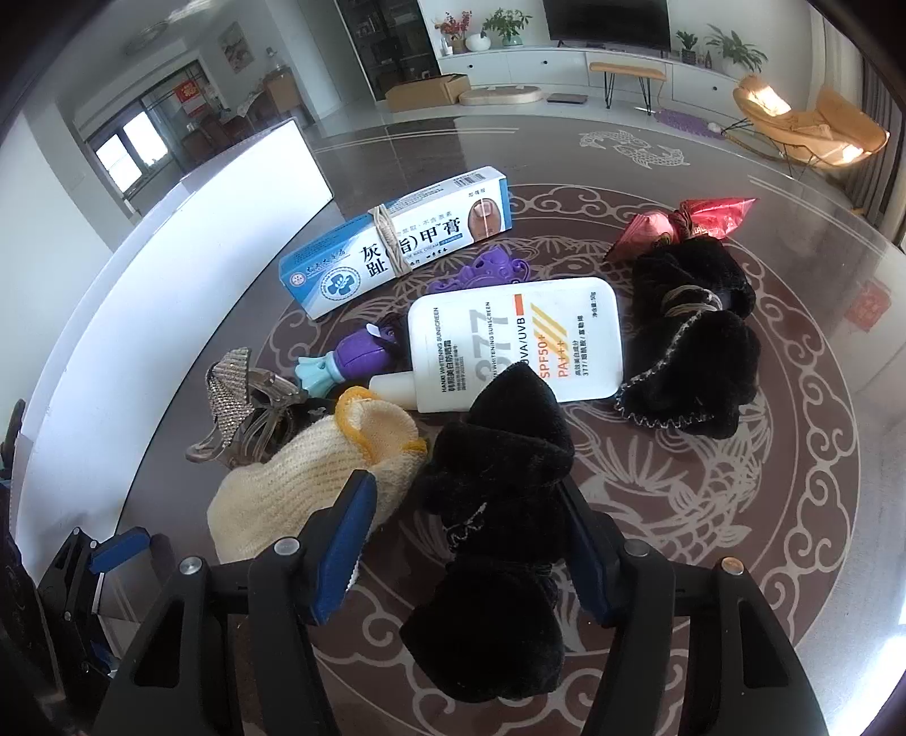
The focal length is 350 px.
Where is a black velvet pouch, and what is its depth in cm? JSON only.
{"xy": [493, 504], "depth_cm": 9.6}
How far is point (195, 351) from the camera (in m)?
0.227
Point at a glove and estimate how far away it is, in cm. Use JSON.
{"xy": [295, 487], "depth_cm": 11.6}
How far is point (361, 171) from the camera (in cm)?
33.0
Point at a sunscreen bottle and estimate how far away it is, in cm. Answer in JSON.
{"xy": [510, 346], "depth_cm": 13.7}
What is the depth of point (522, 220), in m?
0.214
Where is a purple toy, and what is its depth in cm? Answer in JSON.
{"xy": [363, 354], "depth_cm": 15.6}
